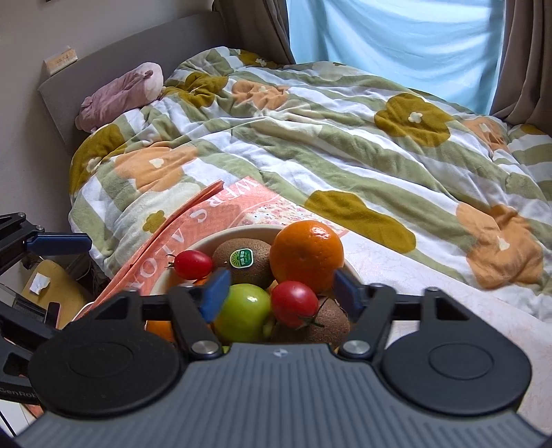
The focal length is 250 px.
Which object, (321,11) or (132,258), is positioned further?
(321,11)

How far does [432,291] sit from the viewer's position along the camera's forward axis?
8.2 centimetres

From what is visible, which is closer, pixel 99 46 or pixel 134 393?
pixel 134 393

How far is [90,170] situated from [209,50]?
80.3 cm

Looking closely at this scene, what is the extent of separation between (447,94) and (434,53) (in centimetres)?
21.6

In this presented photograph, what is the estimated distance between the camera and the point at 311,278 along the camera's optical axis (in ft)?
0.616

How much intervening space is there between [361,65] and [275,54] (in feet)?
1.568

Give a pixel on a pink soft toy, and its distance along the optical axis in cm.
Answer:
(117, 93), 78.8 cm

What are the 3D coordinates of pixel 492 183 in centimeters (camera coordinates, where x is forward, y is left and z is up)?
(49.1, -54.8, 7.3)

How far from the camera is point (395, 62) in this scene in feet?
3.437

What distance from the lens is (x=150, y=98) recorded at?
0.845m

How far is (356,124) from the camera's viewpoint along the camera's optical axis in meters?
0.748

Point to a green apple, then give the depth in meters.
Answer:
[242, 312], 0.177 meters

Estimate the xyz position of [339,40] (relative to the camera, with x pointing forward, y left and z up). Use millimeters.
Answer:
(1143, -330, 929)

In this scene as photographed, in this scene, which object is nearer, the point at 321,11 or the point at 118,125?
the point at 118,125

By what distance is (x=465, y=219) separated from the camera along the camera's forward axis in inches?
17.88

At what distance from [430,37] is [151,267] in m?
1.384

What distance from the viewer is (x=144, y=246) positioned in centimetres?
26.6

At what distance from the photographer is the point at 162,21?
0.975m
